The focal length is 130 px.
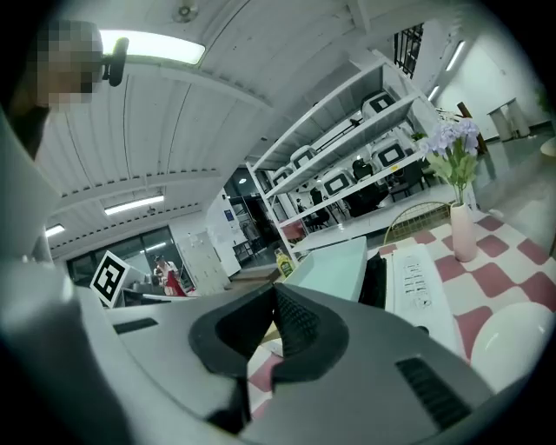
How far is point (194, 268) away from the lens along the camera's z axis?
10.229 ft

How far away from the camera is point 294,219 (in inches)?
58.55

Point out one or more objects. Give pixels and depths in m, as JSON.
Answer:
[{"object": "pan", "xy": [334, 265], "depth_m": 0.293}]

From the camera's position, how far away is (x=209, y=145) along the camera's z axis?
82.66 inches

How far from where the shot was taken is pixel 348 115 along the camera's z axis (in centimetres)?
123.4

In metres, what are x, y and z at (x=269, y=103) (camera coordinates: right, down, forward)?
(-0.107, -1.882, 1.700)

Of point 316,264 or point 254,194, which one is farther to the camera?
point 254,194

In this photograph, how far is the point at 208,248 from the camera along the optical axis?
11.995 feet

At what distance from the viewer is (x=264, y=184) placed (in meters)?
6.236

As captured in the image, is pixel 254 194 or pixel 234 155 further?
pixel 254 194

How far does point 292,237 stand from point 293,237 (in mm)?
23

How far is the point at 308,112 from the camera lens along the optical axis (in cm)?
103.3

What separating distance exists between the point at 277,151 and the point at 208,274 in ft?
11.669

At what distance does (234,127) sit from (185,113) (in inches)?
35.34

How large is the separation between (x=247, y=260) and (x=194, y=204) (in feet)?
8.976

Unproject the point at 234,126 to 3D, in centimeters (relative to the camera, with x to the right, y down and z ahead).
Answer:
(-72.5, -164.7, 195.1)

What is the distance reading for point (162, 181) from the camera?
1994 mm

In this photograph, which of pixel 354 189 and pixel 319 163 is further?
pixel 319 163
